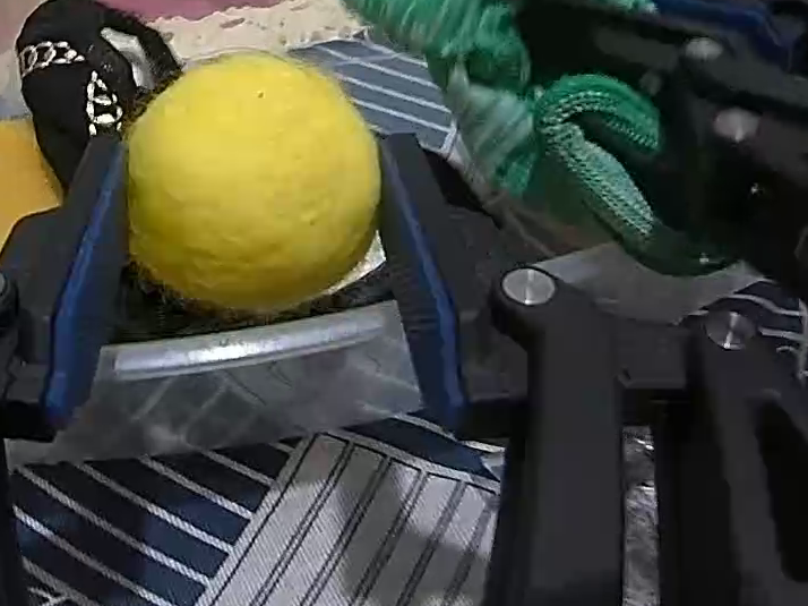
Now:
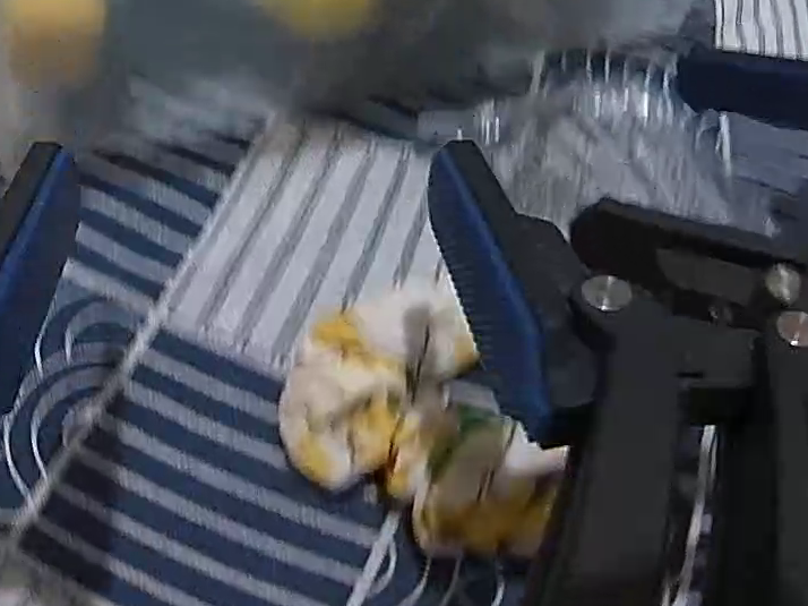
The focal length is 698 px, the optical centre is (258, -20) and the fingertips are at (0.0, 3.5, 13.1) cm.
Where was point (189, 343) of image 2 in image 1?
out of view
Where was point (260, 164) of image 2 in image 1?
[293, 492]
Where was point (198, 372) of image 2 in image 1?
out of view
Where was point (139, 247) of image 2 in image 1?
[150, 571]
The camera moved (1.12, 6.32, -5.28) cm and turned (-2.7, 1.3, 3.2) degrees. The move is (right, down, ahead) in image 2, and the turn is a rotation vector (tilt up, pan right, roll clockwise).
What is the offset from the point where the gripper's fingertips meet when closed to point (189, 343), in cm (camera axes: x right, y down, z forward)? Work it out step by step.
Match in image 1: out of view, so can't triangulate
Depth ≈ 15.5 cm
Right of the camera ≈ -1.7 cm
Down from the camera ≈ 9.0 cm
From the fingertips = (right, down, depth) − fingertips = (-1.7, 9.0, 15.5) − (0.0, 3.5, 13.1) = (-1.7, 5.5, 2.4) cm
Between the fingers? no
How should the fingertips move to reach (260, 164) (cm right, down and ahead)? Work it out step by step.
Match in image 1: (293, 492)
Lens distortion: too large to triangulate
Depth ≈ 19.6 cm
Right of the camera = (x − centre x) × depth ÷ focal length = (260 − 258) × 19.6 ÷ 698 = 0.1 cm
Down from the camera = (y − centre y) × depth ÷ focal length = (164 − (-20)) × 19.6 ÷ 698 = 5.2 cm
From the fingertips = (right, down, depth) − fingertips = (0.1, 5.2, 19.6) − (0.0, 3.5, 13.1) = (0.1, 1.7, 6.5) cm
Between the fingers? no
